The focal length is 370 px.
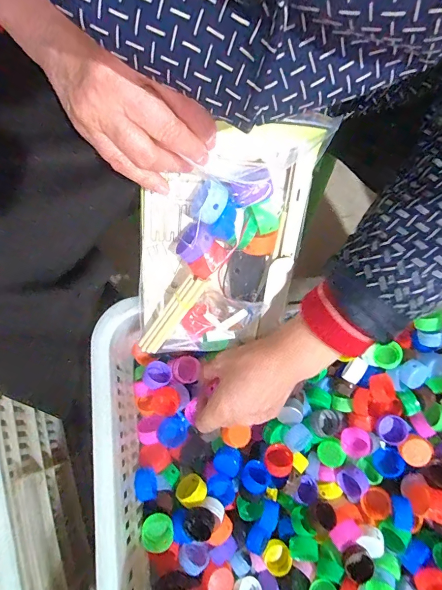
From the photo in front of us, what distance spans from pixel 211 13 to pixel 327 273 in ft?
0.685

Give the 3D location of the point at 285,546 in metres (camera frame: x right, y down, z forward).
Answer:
(0.076, 0.296, 0.435)

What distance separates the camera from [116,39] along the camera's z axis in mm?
178

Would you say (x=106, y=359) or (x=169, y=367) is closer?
(x=106, y=359)

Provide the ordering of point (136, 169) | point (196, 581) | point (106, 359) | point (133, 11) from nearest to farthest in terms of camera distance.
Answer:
point (133, 11) < point (136, 169) < point (106, 359) < point (196, 581)

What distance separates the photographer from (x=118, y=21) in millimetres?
171

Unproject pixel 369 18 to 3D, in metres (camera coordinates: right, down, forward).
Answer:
(0.062, -0.115, 0.153)

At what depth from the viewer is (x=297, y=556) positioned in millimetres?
423

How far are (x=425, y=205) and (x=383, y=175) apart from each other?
10.62 inches

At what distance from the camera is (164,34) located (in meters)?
0.173

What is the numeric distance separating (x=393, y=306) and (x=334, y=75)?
0.549 feet

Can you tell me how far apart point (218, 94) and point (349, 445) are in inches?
15.95

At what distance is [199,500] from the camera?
404 millimetres

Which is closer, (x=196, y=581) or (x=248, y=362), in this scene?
(x=248, y=362)

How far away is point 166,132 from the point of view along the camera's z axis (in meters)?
0.236

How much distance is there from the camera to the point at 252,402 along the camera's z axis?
1.162 ft

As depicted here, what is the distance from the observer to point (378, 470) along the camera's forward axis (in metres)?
0.437

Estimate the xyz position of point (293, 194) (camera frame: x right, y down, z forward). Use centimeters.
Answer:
(6.0, -8.4, 30.8)

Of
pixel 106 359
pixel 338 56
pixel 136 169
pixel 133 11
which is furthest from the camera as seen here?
pixel 106 359

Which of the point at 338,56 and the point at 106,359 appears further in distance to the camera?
the point at 106,359

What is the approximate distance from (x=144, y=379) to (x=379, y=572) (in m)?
0.336

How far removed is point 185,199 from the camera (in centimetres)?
30.7

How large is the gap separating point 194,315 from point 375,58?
0.776 ft
